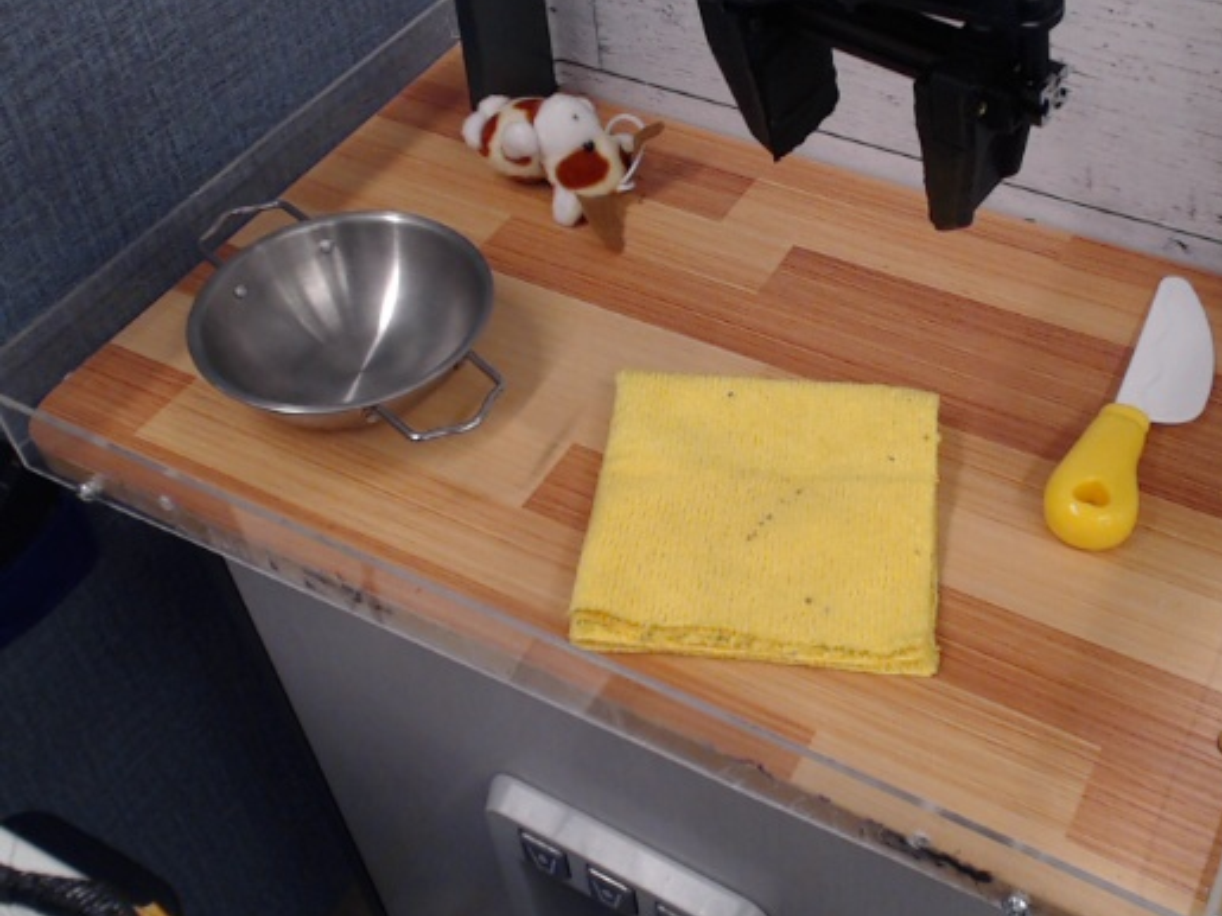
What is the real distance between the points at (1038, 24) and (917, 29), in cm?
3.9
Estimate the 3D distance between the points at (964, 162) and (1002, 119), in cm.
1.2
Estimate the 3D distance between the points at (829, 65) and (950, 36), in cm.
6.1
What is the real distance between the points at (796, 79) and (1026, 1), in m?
0.09
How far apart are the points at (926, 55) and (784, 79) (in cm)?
5.5
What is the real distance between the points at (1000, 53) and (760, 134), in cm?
8.3
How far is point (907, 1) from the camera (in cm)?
29.7
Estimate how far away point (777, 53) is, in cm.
35.4
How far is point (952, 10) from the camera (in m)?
0.29
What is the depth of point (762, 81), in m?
0.35
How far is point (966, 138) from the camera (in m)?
0.31
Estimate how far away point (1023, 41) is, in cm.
29.3
